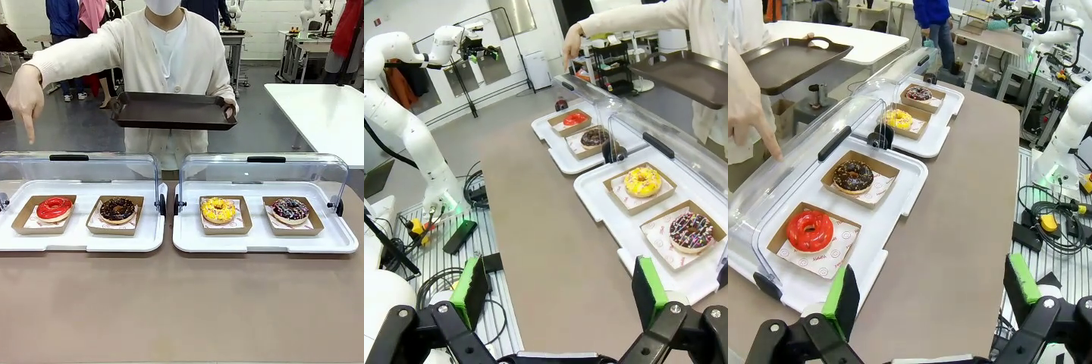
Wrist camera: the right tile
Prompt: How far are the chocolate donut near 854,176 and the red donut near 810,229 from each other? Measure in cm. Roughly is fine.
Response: Approximately 17 cm

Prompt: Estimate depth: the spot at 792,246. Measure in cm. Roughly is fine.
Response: Approximately 49 cm

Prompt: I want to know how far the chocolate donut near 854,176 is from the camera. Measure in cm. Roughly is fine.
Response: Approximately 62 cm

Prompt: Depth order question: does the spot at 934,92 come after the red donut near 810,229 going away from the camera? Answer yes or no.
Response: Yes

